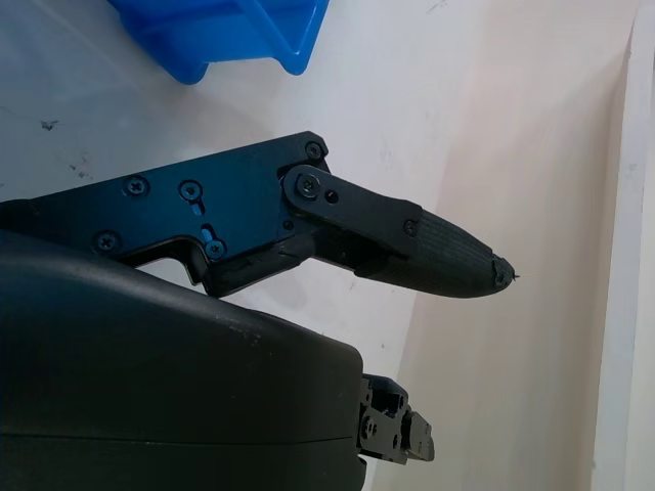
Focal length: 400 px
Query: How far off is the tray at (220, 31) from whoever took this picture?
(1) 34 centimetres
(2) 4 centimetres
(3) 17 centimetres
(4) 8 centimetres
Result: 3
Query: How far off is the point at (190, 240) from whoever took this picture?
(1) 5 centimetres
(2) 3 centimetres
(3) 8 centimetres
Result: 3
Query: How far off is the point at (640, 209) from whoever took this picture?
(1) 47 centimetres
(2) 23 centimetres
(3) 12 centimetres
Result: 1
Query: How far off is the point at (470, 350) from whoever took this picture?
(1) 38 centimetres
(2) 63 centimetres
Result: 2
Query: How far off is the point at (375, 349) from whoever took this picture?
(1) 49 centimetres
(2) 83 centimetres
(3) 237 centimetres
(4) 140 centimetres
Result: 1
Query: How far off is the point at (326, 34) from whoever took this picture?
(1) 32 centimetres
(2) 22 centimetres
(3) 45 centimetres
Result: 1
